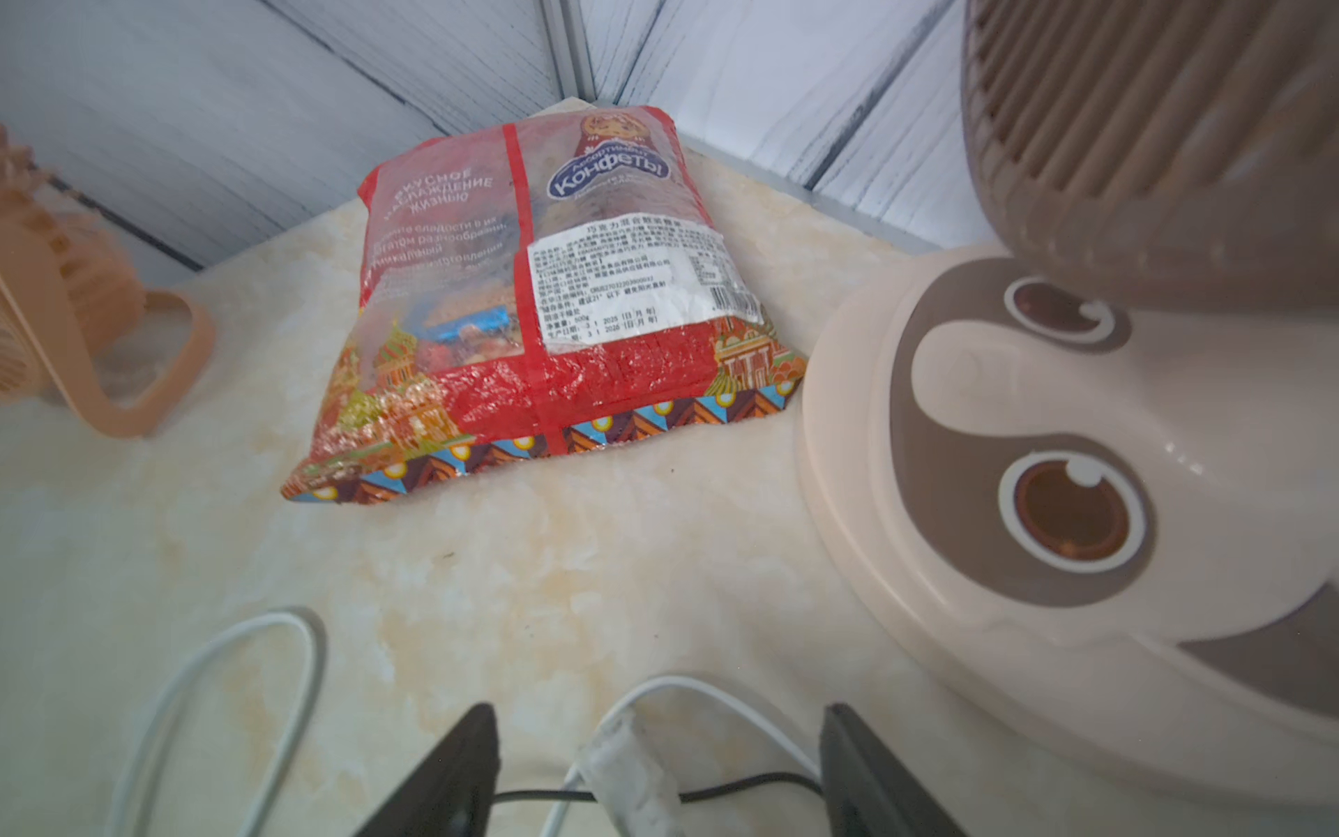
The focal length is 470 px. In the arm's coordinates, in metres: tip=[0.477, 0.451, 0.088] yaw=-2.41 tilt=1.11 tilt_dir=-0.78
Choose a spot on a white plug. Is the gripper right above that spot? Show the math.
White plug: at (632, 775)
Spot straight below the gripper: (688, 744)
Gap right in the picture: about -0.018 m
Gap up in the picture: about -0.008 m
Picture right, in the arm's axes = (cos(yaw), sin(yaw)) = (cos(-2.41), sin(-2.41)) = (-0.744, -0.668)
Picture up, in the arm's axes = (-sin(yaw), cos(yaw)) = (0.668, -0.744)
Move = gap right * picture right + gap up * picture up = -0.018 * (-0.744, -0.668) + (-0.008) * (0.668, -0.744) = (0.008, 0.018) m
Goal = tip + move = (0.477, 0.451) + (0.008, 0.018) = (0.485, 0.469) m
Length of the move = sqrt(0.008^2 + 0.018^2) = 0.01970 m
Lined up (within 0.02 m)? 0.01970 < 0.02, so yes
